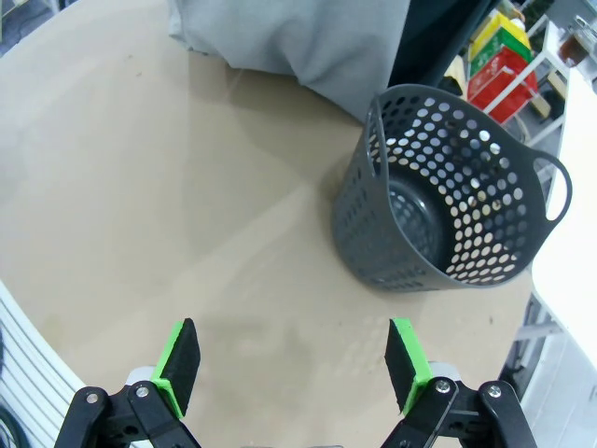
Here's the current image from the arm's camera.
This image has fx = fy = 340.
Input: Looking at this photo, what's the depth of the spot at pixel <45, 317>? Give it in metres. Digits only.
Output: 0.361
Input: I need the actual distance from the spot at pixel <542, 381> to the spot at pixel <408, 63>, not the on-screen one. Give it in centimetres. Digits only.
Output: 176.0
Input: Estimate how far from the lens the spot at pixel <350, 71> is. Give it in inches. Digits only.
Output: 17.4
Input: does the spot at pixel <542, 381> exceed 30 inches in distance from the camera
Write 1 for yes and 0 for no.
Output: 1
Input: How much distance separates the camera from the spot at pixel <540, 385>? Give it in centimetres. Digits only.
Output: 133.3
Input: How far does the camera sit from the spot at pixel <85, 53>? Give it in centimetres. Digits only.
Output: 49.7
